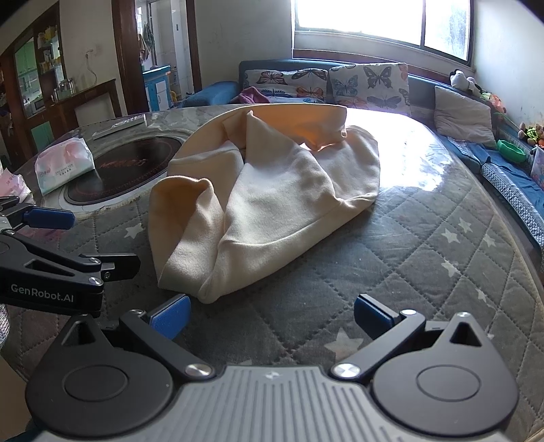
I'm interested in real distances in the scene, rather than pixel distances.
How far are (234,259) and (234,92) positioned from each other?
174.1 cm

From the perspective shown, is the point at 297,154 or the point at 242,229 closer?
the point at 242,229

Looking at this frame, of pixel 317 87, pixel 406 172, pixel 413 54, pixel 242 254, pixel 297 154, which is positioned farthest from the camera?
pixel 413 54

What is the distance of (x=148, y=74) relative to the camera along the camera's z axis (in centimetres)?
229.7

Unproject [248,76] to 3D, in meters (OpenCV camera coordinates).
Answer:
(-0.175, -1.164, 1.606)

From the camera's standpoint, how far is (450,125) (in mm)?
1449

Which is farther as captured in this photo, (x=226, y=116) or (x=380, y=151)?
(x=380, y=151)

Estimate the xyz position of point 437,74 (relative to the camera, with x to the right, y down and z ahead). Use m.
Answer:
(1.627, -1.565, 1.713)

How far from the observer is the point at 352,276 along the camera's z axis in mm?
192

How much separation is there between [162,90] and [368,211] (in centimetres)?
358.1

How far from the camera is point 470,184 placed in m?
0.301

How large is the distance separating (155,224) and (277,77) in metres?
1.761

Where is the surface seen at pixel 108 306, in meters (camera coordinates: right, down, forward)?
(-0.135, 0.060, 0.172)

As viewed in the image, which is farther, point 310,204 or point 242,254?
point 310,204

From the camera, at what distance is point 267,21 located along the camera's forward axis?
1.451m

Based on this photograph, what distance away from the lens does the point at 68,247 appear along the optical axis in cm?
22.3

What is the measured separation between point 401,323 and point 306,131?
1.054 ft

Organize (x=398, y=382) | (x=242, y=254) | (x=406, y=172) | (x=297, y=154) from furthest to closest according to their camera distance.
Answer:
(x=406, y=172), (x=297, y=154), (x=242, y=254), (x=398, y=382)

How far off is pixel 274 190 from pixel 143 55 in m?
3.884

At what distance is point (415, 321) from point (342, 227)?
16.3 cm

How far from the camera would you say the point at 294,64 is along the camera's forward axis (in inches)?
62.36

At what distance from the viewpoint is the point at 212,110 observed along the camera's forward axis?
22.60 inches

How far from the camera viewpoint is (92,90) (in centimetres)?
156.5
